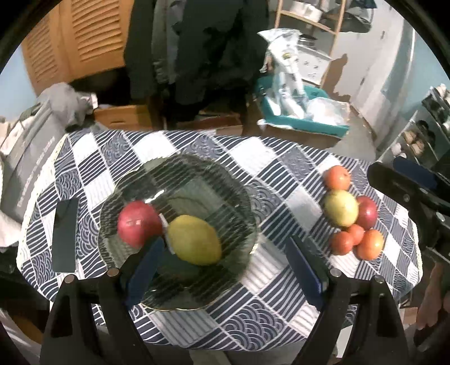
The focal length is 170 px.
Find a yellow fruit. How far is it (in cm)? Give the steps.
Pixel: (194, 241)
Opposite edges: (172, 249), (216, 232)
Size in pixels = sqrt((216 - 172)^2 + (249 - 232)^2) = 47 px
Real size: about 6.4 cm
Depth = focal length * real size / size in pixels = 170 * 6.4 / 47 = 23.1 cm
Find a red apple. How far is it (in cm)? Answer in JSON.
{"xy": [368, 209], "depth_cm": 25.8}
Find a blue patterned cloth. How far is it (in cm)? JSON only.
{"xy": [264, 312], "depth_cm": 19.5}
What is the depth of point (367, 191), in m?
0.35
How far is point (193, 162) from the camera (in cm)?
29.6
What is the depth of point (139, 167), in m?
0.30
